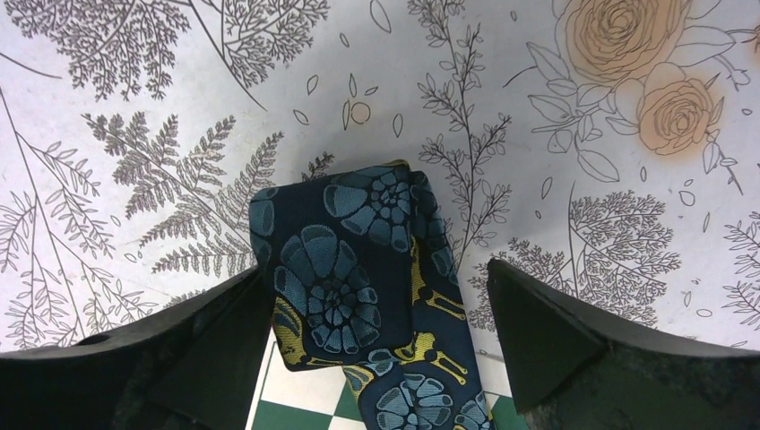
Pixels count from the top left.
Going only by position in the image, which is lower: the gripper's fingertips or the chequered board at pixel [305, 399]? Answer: The chequered board at pixel [305, 399].
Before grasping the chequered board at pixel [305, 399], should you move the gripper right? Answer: No.
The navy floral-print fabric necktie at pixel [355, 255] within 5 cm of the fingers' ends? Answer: Yes.
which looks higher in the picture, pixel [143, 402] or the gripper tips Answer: The gripper tips.
